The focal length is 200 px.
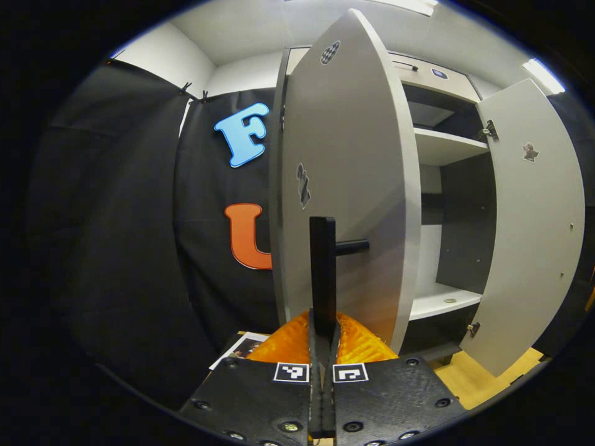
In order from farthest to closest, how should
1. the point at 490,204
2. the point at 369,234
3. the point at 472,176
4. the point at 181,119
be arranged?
the point at 181,119, the point at 472,176, the point at 490,204, the point at 369,234

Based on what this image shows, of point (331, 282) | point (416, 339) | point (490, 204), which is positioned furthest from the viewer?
point (416, 339)

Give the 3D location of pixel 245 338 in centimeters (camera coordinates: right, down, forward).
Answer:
(-20.8, 47.2, 58.6)

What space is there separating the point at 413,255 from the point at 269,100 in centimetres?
99.8

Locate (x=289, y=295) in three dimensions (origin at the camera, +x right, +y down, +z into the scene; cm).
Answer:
(-1.6, 13.8, 31.1)

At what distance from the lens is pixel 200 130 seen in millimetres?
768

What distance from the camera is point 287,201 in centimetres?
28.1

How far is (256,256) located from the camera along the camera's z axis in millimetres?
795

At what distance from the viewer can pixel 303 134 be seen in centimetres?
22.9

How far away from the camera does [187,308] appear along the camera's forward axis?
2.274 feet

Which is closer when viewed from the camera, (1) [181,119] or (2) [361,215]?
(2) [361,215]

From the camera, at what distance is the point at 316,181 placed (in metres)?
0.205

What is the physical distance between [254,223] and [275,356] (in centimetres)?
73.4

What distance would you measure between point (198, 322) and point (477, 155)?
1.260 metres

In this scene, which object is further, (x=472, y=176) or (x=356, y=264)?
(x=472, y=176)

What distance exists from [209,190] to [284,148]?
0.616m

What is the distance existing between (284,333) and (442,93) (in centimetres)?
58.8

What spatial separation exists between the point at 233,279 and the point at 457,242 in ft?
2.860

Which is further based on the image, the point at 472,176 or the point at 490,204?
the point at 472,176

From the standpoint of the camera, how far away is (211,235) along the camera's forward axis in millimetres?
787

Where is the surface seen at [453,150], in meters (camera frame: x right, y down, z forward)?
(0.384, -0.216, 0.345)

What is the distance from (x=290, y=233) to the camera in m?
0.278

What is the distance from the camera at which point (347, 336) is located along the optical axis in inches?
3.87
